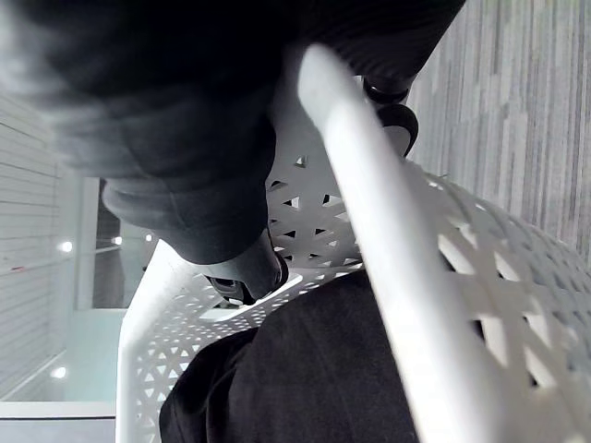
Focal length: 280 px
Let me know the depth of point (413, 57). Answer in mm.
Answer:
71
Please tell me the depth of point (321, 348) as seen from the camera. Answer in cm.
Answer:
12.9
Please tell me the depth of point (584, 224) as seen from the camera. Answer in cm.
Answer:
58.7
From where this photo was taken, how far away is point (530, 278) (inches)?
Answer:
2.8
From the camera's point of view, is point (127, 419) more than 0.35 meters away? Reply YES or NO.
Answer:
NO
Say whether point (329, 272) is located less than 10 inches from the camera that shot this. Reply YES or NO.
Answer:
YES
